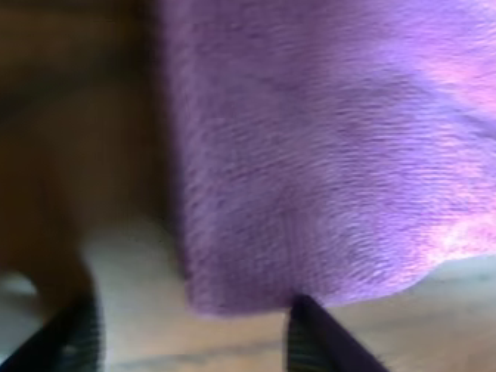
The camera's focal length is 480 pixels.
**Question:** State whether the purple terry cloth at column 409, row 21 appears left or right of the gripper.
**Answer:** Right

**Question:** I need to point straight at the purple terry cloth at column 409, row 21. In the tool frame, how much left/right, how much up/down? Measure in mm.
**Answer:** Right: 46 millimeters; up: 52 millimeters

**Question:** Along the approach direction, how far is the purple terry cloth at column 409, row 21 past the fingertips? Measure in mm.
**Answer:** About 29 millimeters

